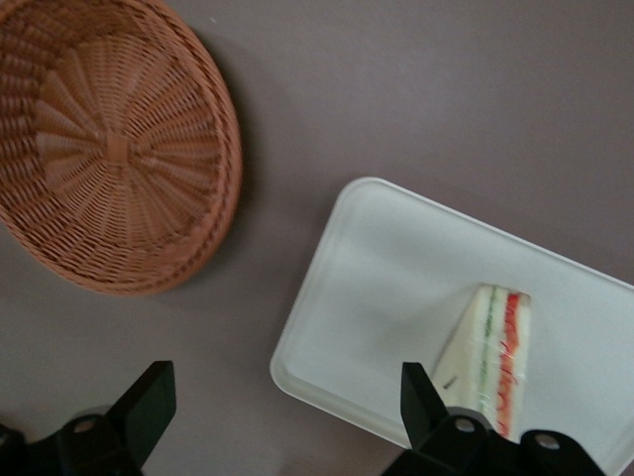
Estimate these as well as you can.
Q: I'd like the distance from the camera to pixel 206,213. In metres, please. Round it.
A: 0.40 m
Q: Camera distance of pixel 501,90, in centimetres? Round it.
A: 33 cm
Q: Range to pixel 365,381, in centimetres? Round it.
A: 43 cm
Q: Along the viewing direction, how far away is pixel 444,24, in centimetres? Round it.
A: 33 cm
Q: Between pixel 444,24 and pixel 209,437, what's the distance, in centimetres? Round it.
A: 53 cm
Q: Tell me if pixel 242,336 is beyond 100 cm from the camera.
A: No
